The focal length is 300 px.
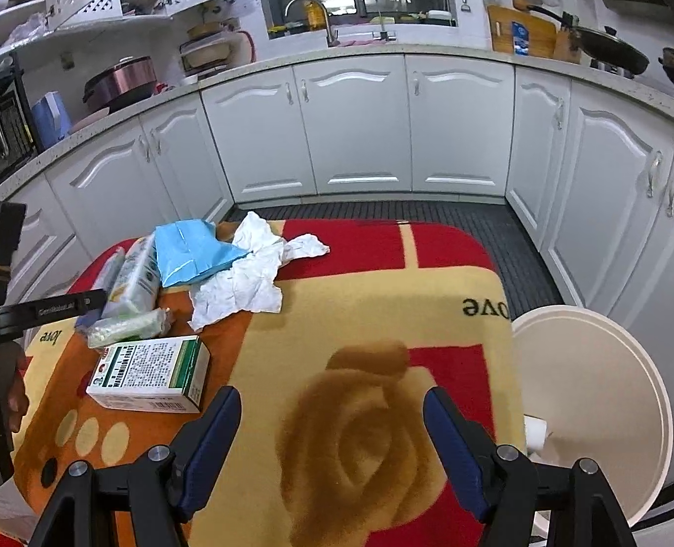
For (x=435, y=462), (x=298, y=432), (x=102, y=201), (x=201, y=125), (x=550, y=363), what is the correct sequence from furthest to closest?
1. (x=201, y=125)
2. (x=102, y=201)
3. (x=550, y=363)
4. (x=298, y=432)
5. (x=435, y=462)

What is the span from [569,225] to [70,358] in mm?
1157

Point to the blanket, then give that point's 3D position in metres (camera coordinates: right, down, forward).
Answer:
(373, 309), at (0.028, 0.027, 0.232)

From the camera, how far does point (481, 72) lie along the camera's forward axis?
3.106 feet

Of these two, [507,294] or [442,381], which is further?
[507,294]

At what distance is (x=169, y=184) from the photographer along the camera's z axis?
3.369ft

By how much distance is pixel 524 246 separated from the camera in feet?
3.507

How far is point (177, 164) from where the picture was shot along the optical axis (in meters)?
1.069

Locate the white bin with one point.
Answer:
[592,407]

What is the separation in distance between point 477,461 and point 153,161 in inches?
47.62

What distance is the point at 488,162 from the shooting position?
121.2 centimetres

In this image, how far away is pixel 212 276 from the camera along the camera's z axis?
0.859 feet

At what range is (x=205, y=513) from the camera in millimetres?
123

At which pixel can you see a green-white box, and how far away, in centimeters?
(152, 374), 17.5 centimeters

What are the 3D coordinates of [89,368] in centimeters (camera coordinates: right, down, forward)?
(-25.0, 8.6, 22.0)

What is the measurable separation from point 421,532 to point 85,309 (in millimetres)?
288

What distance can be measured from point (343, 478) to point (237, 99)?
145.3 centimetres

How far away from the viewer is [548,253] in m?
0.878

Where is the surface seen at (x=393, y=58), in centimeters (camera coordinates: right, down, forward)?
(22.7, -87.4, 98.9)
